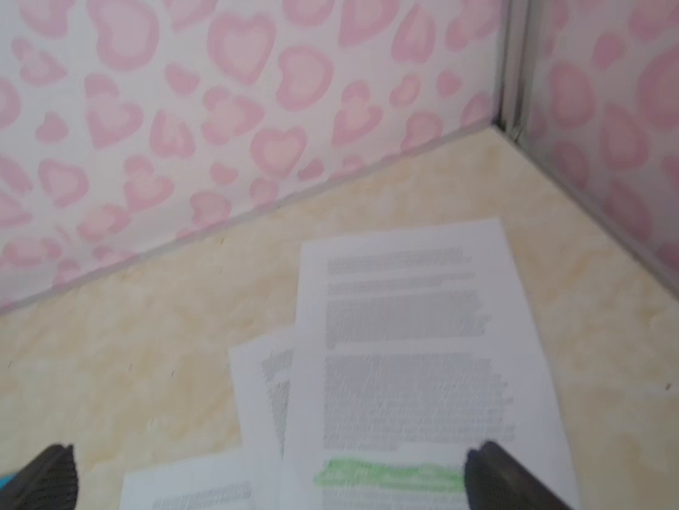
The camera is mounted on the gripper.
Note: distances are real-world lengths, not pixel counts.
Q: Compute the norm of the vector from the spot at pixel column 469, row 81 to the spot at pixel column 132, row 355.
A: 505 mm
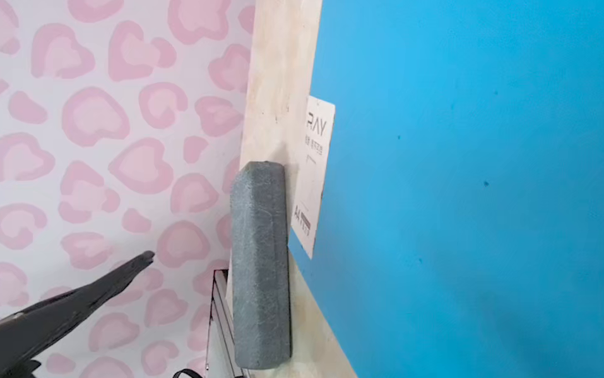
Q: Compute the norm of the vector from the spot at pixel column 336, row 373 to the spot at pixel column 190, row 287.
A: 467 mm
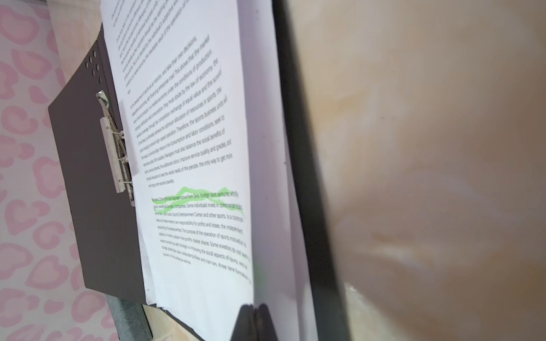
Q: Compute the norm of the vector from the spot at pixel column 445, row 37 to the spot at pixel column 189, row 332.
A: 261 mm
